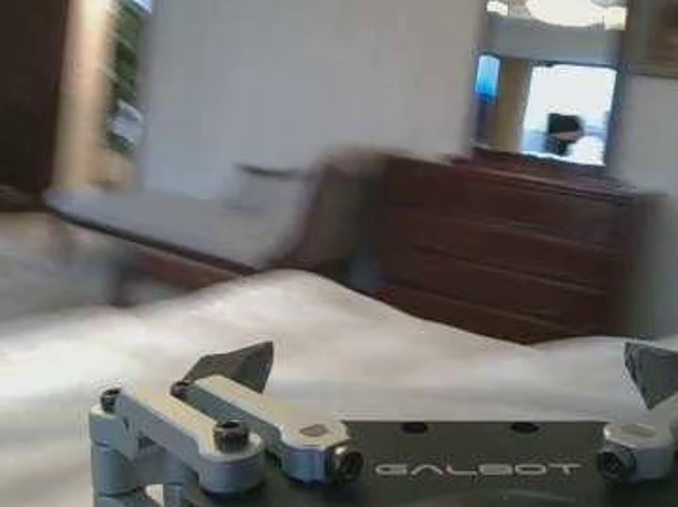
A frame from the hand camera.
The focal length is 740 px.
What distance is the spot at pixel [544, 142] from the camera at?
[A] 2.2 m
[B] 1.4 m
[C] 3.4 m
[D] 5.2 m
C
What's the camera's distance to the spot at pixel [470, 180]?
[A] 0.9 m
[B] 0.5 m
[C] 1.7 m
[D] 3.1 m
D
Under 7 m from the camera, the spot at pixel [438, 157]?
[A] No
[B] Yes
B
